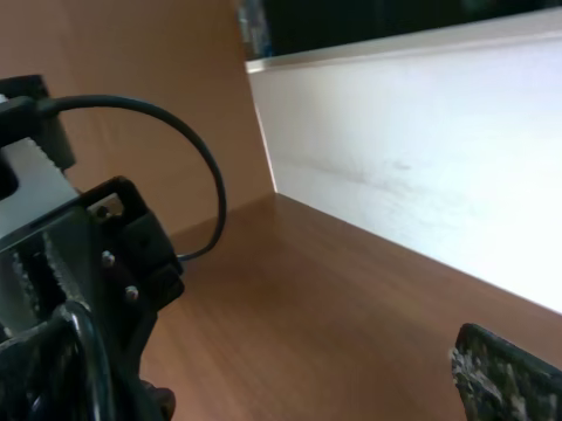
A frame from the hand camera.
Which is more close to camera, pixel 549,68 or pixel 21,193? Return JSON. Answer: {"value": "pixel 21,193"}
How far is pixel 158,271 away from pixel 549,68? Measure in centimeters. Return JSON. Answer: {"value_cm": 49.1}
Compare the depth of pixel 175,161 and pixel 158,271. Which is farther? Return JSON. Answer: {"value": "pixel 175,161"}
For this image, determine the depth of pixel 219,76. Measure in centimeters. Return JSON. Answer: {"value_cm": 101.1}
